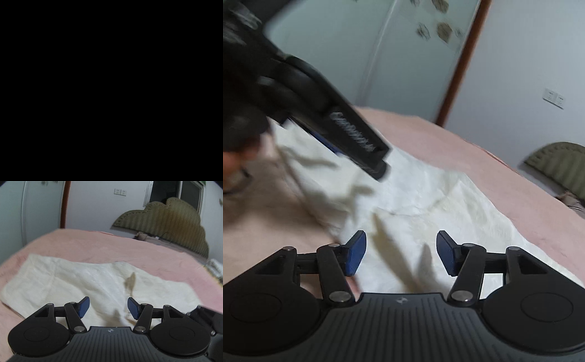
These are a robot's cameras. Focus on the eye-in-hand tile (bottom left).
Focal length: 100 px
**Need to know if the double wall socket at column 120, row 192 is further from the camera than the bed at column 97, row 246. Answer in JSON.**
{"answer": true}

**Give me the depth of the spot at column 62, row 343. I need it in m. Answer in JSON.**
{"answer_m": 0.048}

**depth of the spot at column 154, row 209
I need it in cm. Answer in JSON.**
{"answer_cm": 116.9}

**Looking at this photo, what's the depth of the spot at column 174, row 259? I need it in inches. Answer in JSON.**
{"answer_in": 23.5}

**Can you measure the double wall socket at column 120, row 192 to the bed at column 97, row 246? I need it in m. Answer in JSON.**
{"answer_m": 1.182}

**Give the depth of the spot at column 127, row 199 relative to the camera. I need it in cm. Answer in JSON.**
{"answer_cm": 115.3}

